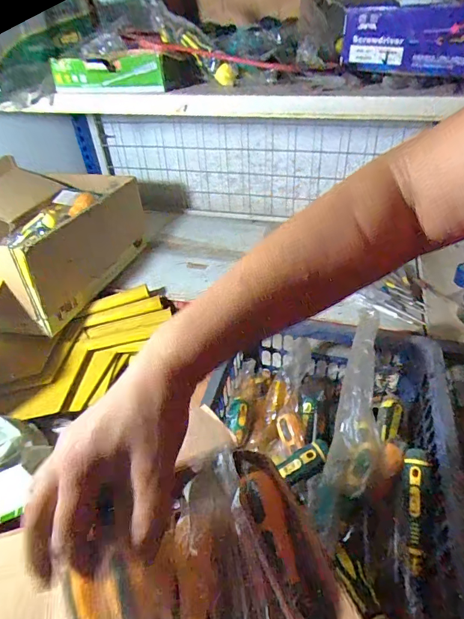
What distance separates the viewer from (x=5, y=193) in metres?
0.78

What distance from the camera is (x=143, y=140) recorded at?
0.98 m

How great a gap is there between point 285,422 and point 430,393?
203mm

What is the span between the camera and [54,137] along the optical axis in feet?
3.00

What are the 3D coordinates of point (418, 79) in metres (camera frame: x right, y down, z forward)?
(0.240, -0.295, 0.502)

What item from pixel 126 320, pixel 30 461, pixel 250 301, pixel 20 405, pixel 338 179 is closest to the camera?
pixel 250 301

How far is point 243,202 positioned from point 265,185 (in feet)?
0.25

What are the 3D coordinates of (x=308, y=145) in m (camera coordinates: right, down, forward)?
(0.191, -0.410, 0.974)

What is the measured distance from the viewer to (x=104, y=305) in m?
0.77

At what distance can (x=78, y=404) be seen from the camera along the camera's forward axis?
69.0 cm

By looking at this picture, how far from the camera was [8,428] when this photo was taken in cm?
56.4

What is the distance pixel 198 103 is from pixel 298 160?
0.49m

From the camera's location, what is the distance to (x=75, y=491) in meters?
0.22

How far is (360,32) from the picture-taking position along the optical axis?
1.727 feet

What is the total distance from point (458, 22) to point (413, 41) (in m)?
0.05

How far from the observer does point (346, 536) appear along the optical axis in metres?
0.44

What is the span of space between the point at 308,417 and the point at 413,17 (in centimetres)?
53.7

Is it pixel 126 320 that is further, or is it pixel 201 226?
pixel 201 226

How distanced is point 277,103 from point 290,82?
8.1 centimetres

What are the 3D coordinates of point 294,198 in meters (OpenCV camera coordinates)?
(0.170, -0.301, 1.055)

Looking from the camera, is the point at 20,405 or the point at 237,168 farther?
the point at 237,168

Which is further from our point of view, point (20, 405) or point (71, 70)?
point (20, 405)

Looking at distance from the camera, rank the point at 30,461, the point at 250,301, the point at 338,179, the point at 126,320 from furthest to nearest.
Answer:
the point at 338,179 → the point at 126,320 → the point at 30,461 → the point at 250,301
